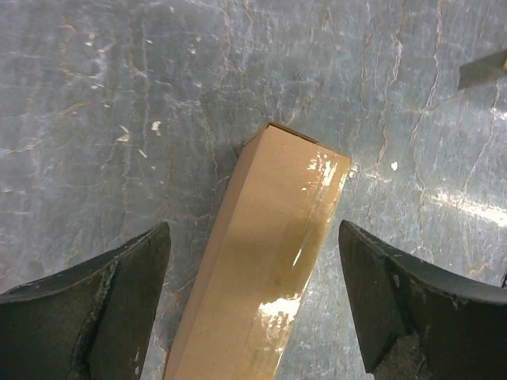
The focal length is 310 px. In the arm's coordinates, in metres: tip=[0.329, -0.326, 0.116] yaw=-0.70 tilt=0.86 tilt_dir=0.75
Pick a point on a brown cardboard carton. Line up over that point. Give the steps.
Brown cardboard carton: pixel (270, 229)
Where the gripper would land: (251, 228)
Error right in the image ≈ 0.010 m
Error up in the image ≈ -0.001 m
Image right, in the arm's axes = (cos(yaw), sin(yaw)) = (cos(-0.70), sin(-0.70)) = (0.765, -0.644)
Image up, in the arm's axes = (-sin(yaw), cos(yaw)) = (0.644, 0.765)
Move = error right × image right + error up × image up = 0.010 × (0.765, -0.644) + (-0.001) × (0.644, 0.765) = (0.007, -0.007) m
New position = tip + move = (0.329, -0.326) + (0.007, -0.007) = (0.336, -0.333) m
Distance to move = √(0.007² + (-0.007)²) = 0.010 m
Already lined up (within 0.02 m)? 0.010 < 0.02, so yes
